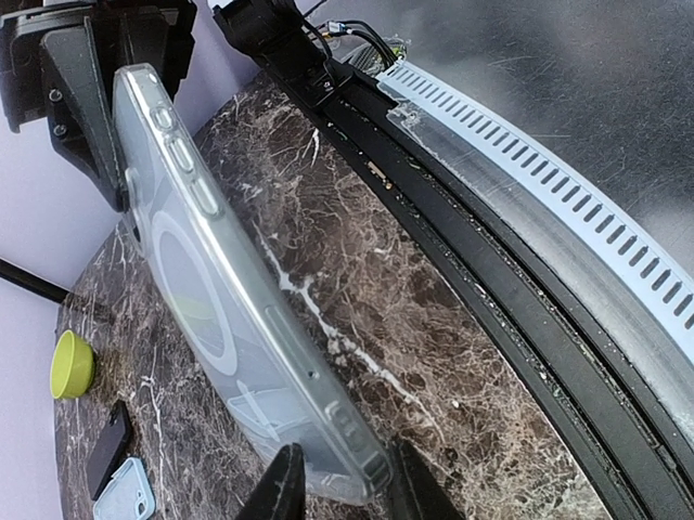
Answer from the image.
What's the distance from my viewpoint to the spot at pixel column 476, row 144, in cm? 28.1
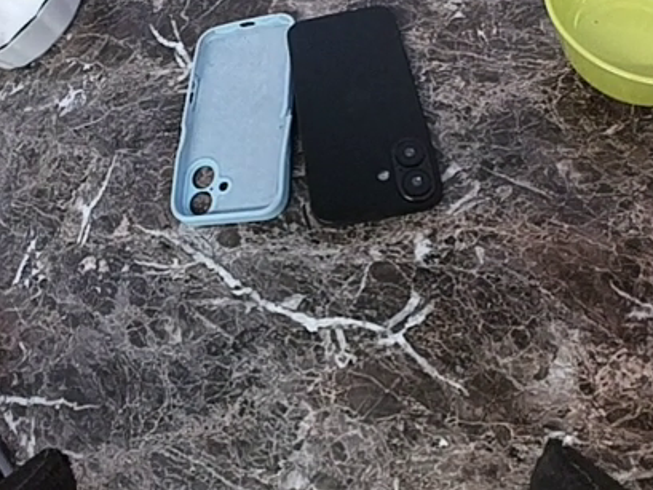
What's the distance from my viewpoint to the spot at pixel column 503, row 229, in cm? 27.2
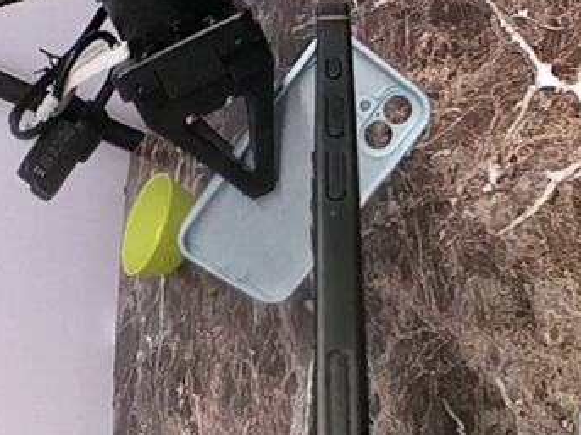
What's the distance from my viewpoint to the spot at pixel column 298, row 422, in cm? 38.6
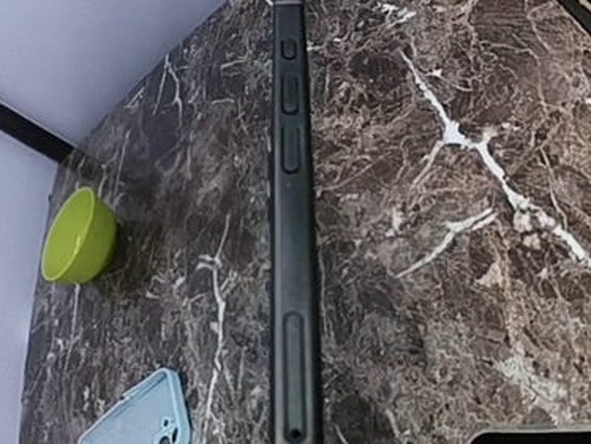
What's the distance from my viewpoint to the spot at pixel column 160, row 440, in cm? 39.7
